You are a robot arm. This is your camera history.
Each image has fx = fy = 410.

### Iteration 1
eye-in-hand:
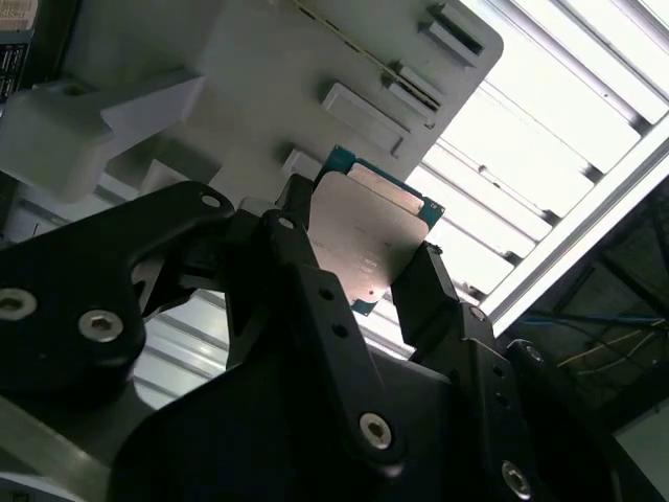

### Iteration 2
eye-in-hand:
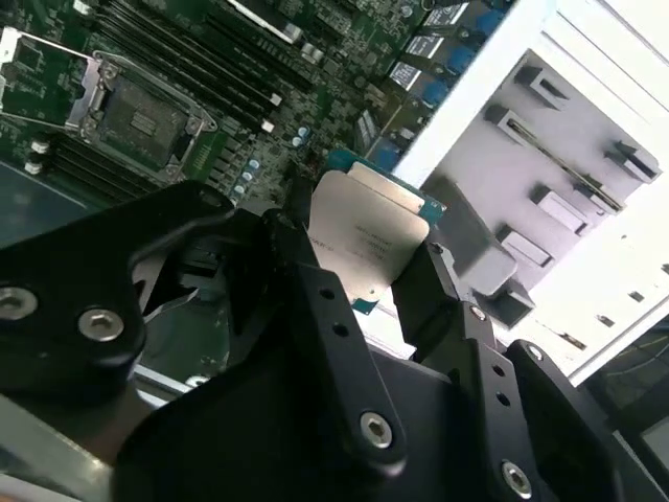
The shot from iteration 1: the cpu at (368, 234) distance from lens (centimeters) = 14
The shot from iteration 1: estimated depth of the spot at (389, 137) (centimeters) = 26
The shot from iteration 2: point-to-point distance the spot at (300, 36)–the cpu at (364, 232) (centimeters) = 17
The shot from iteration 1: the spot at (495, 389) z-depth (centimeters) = 9
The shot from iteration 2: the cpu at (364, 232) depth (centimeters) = 14
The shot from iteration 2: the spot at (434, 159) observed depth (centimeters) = 20
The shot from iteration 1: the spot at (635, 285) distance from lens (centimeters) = 120
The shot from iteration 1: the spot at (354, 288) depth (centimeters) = 15
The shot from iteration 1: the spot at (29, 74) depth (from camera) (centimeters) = 24
